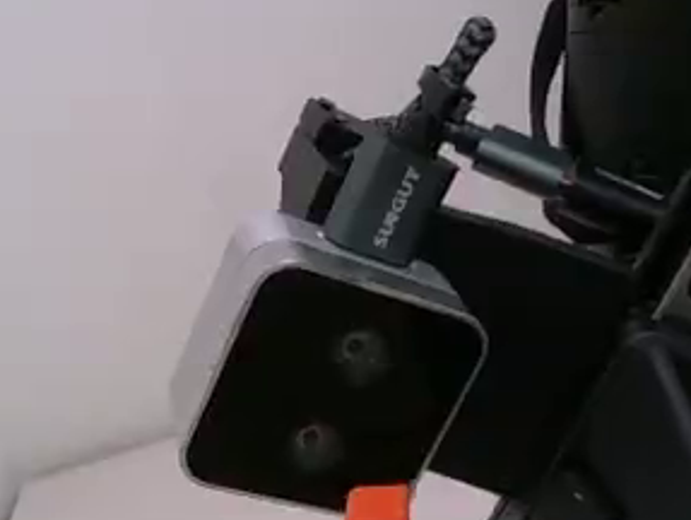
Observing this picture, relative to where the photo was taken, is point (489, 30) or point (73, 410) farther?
point (73, 410)

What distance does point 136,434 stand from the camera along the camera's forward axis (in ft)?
3.285

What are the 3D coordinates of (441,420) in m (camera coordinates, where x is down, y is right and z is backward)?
(0.027, 0.016, -0.157)

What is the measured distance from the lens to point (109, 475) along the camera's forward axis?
3.165ft

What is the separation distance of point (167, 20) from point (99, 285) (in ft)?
0.869

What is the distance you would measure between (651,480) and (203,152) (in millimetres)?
802

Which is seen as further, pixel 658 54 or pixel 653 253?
pixel 658 54

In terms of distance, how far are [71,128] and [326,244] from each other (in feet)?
2.547

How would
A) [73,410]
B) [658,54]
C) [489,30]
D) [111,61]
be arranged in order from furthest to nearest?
[73,410] → [111,61] → [658,54] → [489,30]

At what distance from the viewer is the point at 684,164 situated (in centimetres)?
22.0

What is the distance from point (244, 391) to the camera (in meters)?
0.146

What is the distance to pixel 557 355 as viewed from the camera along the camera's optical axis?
16.9 cm

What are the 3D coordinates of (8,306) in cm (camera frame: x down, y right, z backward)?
(4.6, -32.7, -93.1)

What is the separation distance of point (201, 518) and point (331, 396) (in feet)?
2.414

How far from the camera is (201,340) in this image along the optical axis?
0.507 ft

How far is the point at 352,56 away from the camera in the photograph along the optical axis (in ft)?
2.896

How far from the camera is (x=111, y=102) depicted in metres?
0.873

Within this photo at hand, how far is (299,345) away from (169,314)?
0.825 m

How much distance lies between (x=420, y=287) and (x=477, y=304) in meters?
0.018

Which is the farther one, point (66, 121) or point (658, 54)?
point (66, 121)

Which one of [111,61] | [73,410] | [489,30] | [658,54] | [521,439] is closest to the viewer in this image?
[489,30]

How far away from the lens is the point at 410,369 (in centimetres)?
15.2

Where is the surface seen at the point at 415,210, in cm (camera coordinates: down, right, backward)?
(-0.8, 1.1, -15.2)
